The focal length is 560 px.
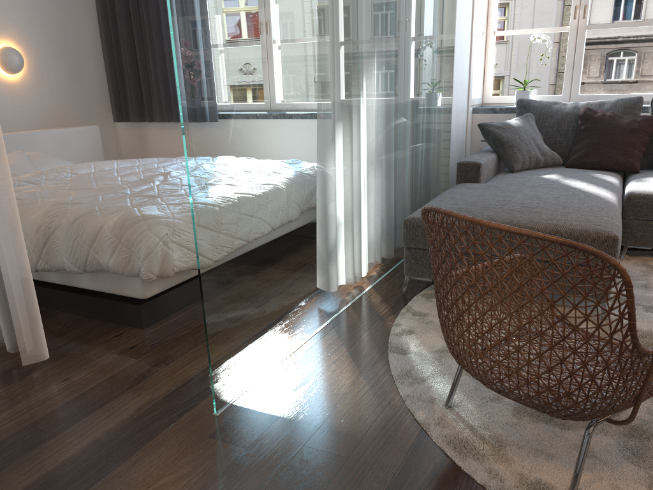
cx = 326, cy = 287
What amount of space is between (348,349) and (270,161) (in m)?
0.83

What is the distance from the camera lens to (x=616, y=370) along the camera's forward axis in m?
1.30

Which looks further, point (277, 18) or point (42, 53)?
point (42, 53)

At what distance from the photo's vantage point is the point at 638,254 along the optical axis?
134 inches

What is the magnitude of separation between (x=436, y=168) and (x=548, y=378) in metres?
2.68

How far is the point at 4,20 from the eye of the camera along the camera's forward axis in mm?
4380

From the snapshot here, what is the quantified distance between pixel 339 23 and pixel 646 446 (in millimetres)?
1916

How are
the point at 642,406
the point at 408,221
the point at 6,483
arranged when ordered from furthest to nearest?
the point at 408,221, the point at 642,406, the point at 6,483

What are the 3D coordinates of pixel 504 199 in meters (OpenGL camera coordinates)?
(0.92, 0.46, -2.92)

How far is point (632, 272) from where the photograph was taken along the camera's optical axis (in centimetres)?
308

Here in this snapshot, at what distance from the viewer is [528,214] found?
265 centimetres

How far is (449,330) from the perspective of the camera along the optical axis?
1653 mm

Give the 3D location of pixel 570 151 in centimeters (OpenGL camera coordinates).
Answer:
(170, 94, -392)

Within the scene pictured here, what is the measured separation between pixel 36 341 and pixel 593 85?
60529mm

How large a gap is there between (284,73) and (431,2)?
69.9 inches

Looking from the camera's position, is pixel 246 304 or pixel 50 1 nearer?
pixel 246 304

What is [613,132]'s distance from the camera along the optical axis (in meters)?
3.72

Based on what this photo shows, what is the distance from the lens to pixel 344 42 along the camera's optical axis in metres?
2.39

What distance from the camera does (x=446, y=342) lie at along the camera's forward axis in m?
1.73

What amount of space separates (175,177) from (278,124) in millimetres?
1444

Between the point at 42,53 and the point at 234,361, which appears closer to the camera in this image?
the point at 234,361

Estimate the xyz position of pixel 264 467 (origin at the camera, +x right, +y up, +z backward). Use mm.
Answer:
(-180, -523, -1635)

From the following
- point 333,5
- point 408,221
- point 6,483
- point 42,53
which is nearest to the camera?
point 6,483
